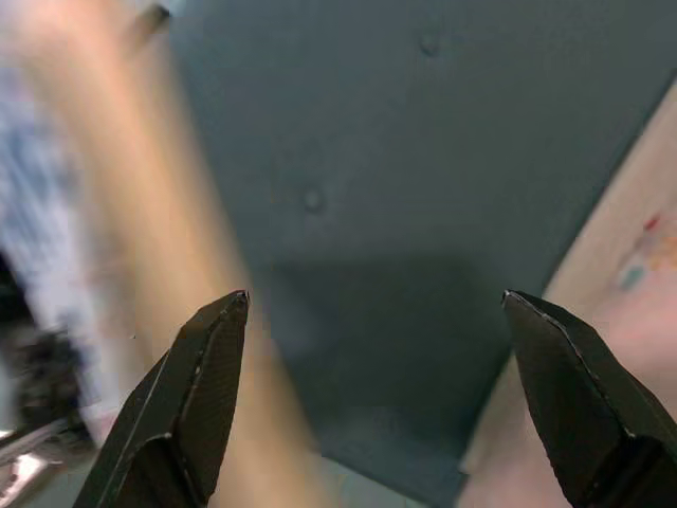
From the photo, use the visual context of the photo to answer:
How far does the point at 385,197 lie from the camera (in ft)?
1.60

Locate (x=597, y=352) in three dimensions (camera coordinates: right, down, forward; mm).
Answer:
(49, 20, 80)

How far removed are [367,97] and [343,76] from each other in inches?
1.37

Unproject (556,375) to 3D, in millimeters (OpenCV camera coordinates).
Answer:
(44, 26, 86)

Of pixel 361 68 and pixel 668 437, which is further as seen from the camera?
pixel 361 68

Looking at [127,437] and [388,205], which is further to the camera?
[388,205]

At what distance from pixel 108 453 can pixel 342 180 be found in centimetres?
42.0

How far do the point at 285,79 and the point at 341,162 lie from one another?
10.2 centimetres

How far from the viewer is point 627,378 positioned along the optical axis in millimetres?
76

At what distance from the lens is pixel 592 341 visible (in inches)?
3.27

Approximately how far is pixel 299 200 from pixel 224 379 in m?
0.38

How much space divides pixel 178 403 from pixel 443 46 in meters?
0.53

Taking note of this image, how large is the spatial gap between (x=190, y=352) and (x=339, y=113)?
0.42m

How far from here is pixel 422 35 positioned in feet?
1.62

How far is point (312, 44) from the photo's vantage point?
0.45 m

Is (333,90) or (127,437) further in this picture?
(333,90)

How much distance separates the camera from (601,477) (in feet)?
0.24

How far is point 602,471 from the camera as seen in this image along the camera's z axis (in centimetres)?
7.2

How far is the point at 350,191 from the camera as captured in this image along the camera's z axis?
0.47 meters

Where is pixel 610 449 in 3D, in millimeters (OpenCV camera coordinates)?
(45, 33, 70)

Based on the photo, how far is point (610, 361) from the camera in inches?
3.11
